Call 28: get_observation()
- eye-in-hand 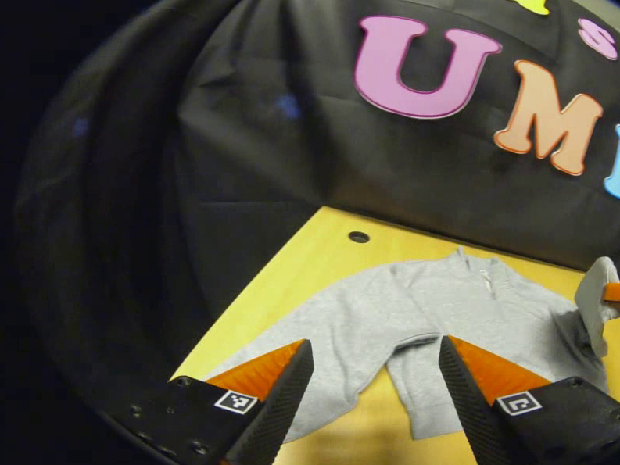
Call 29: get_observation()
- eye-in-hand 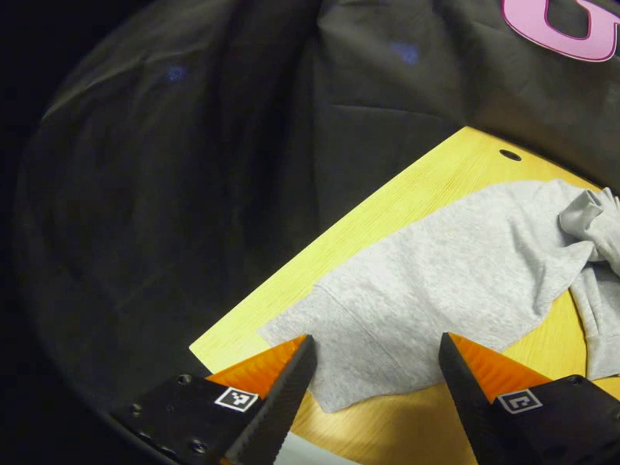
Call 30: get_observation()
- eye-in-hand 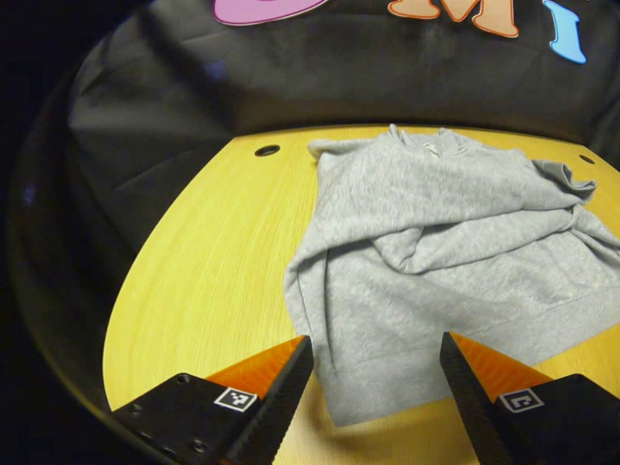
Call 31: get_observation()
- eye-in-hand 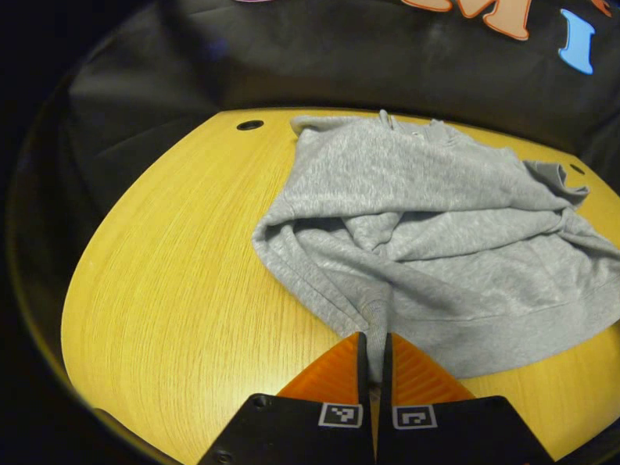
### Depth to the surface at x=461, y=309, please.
6.0 inches

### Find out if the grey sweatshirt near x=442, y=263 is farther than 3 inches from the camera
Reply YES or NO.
YES

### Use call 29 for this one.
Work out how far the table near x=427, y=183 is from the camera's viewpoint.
12.3 inches

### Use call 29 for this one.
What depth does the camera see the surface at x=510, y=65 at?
11.8 inches

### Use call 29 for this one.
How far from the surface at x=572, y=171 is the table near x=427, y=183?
18.8 inches

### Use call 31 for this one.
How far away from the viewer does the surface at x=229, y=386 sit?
5.4 inches

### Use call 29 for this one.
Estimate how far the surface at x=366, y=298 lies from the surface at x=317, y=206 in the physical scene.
24.0 inches

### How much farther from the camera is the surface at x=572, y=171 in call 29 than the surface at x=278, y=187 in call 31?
1.9 inches

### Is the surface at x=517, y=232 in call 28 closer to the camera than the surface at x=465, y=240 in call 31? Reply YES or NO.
NO

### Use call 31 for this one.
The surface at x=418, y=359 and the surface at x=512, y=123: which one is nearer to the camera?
the surface at x=418, y=359

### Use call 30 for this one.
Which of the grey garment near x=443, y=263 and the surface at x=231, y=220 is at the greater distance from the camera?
the surface at x=231, y=220

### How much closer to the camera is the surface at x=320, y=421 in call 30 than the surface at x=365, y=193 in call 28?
20.3 inches

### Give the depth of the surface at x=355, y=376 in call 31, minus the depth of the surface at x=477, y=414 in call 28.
1.5 inches

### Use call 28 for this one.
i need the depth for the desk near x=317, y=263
19.8 inches

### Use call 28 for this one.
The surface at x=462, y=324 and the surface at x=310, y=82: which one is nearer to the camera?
the surface at x=462, y=324

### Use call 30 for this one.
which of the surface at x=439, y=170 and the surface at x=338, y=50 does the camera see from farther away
the surface at x=338, y=50

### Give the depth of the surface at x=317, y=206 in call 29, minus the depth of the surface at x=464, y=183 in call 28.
9.4 inches

